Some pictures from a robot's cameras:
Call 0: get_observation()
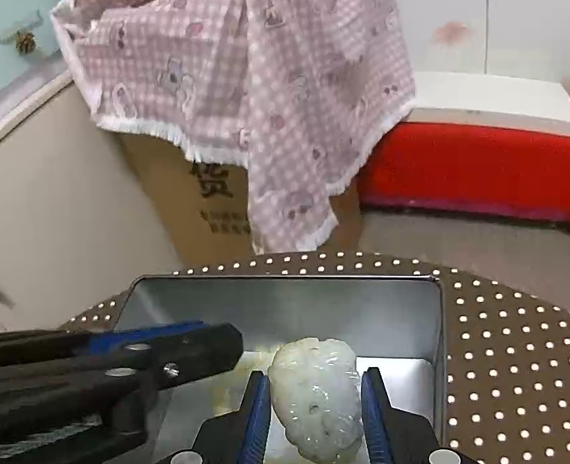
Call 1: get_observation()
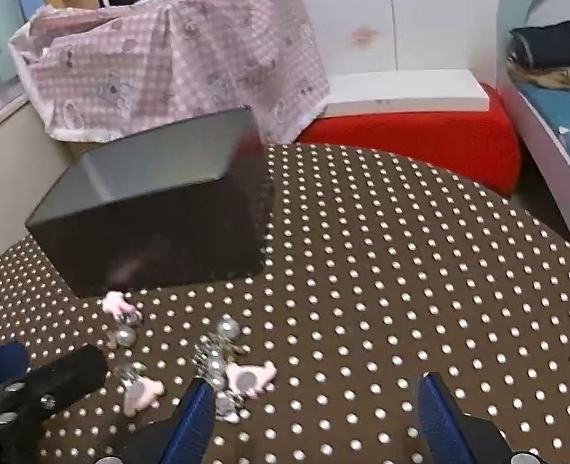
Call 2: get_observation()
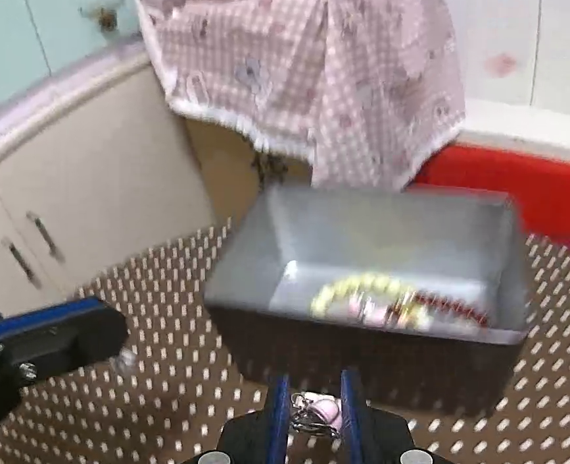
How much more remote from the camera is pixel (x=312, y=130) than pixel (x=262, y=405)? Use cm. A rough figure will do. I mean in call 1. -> 106 cm
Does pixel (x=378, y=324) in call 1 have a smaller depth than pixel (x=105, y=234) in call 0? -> yes
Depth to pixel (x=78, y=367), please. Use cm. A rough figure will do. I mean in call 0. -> 8 cm
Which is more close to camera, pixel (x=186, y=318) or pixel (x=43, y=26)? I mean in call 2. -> pixel (x=186, y=318)
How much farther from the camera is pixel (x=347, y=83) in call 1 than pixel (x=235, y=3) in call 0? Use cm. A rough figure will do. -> 77 cm
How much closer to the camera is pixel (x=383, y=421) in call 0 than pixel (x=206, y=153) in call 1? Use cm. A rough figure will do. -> 13 cm
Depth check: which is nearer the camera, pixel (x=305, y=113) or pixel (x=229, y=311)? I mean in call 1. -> pixel (x=229, y=311)
